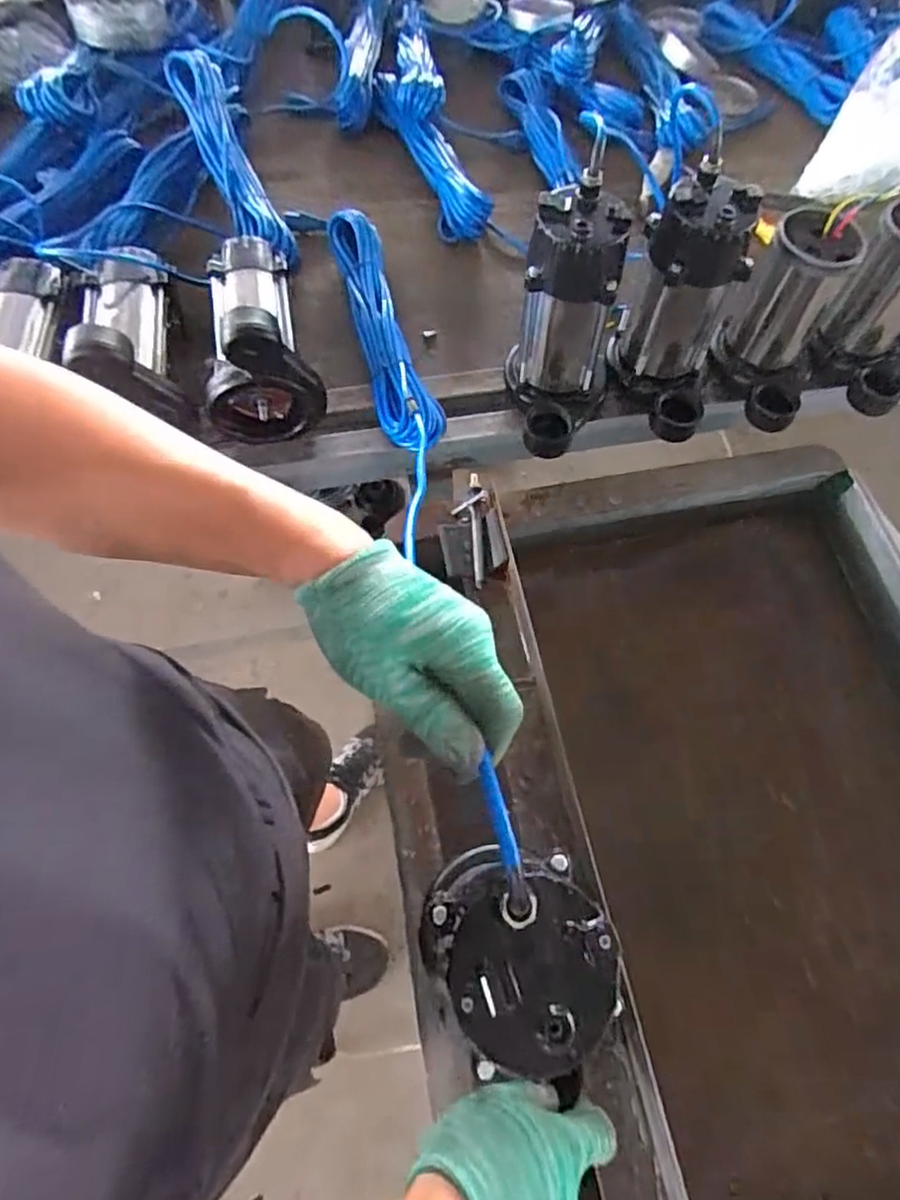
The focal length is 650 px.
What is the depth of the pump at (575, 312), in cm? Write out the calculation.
Edge pixels: (588, 167), (539, 458)
True size ≈ 30.6 cm
Apparent size = √((588 − 539)² + (458 − 167)²) = 295 px
Depth = focal length × true size / apparent size = 650 × 30.6 / 295 = 67.4 cm
